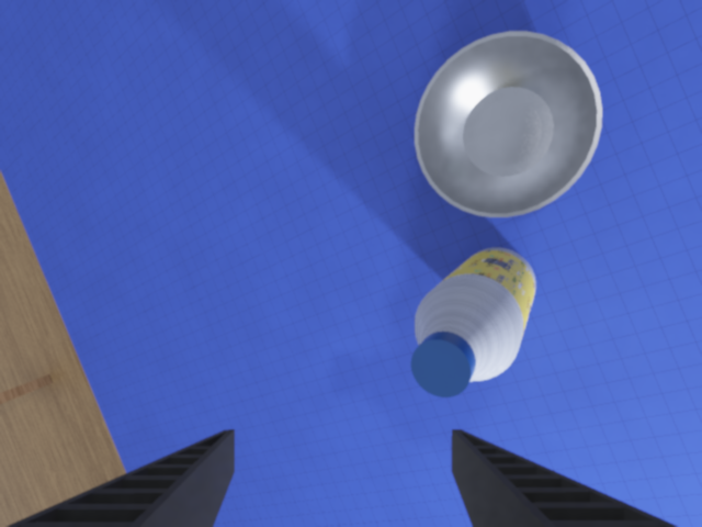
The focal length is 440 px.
### Which direction, left or right, aligns the end effector with the bottle @ x=473, y=322?
Right

### Quick one: in the hand's frame, is the bowl @ x=508, y=124 up or down from the tool line, and how far?
Up by 17.0 cm

### What is the up/down distance the TCP must travel in the tool frame to align with the bottle @ x=473, y=322?
Up by 2.9 cm

### Check whether the end effector's approach axis comes within 3 cm of point x=437, y=291. True or false?
False

